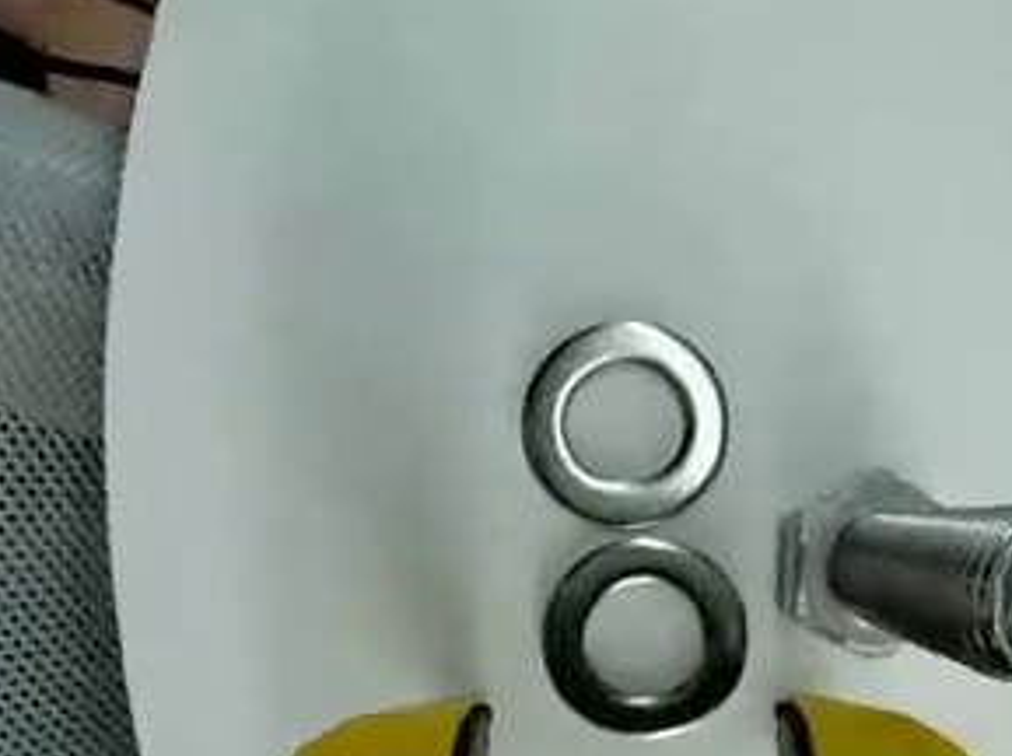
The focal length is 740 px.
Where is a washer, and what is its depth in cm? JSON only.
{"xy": [597, 498], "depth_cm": 13.0}
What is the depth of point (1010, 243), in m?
0.139
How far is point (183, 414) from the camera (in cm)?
13.7
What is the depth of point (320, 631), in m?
0.129
